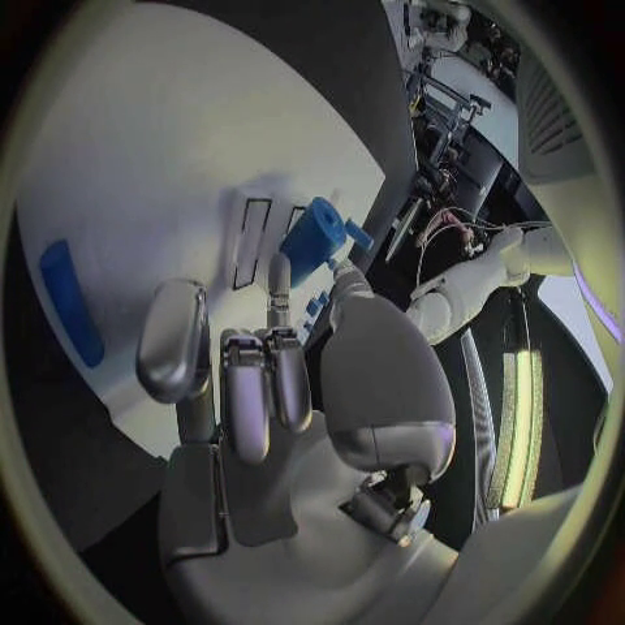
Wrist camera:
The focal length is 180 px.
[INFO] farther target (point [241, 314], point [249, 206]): Point [241, 314].
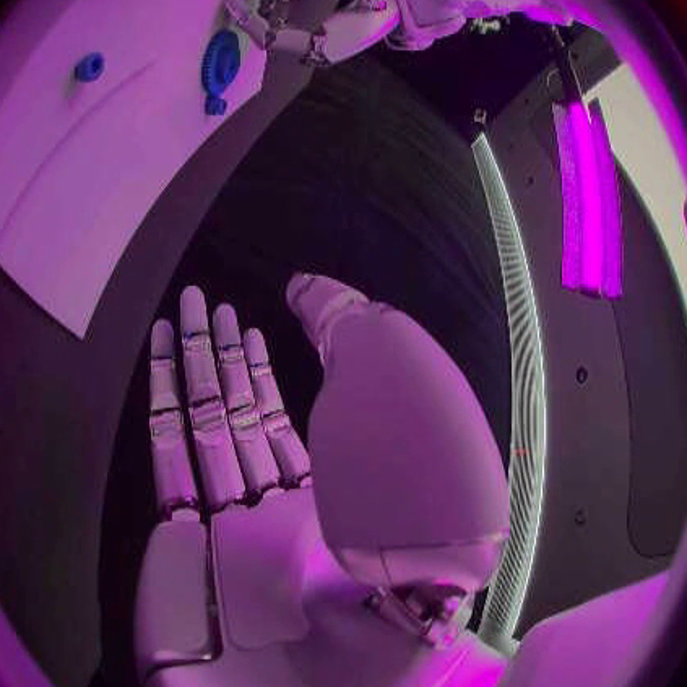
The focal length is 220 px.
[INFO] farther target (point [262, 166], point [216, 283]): Point [262, 166].
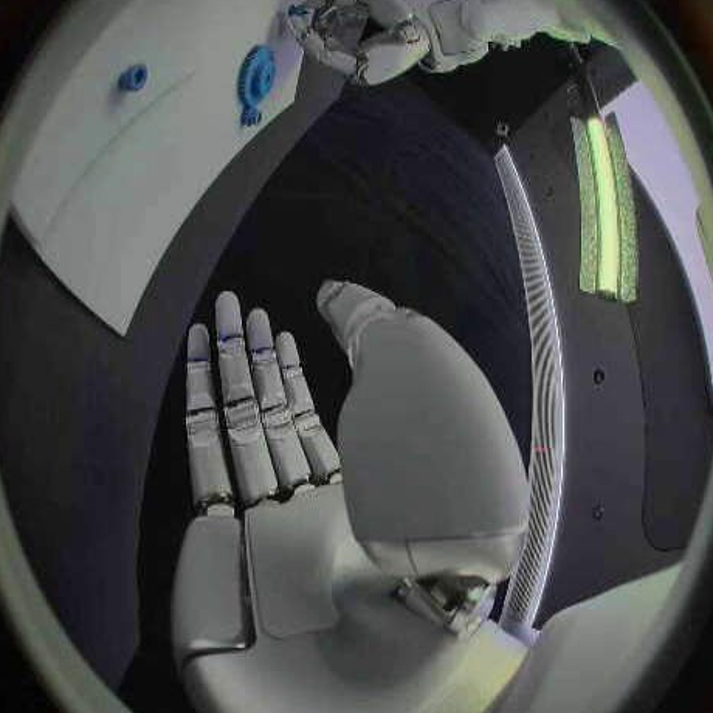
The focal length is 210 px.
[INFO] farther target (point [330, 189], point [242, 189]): Point [330, 189].
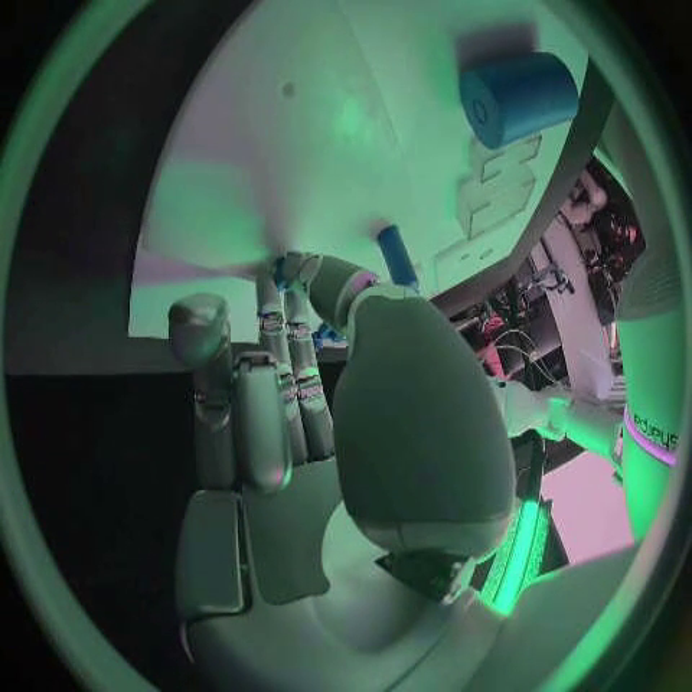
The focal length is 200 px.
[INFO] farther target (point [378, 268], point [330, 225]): Point [378, 268].
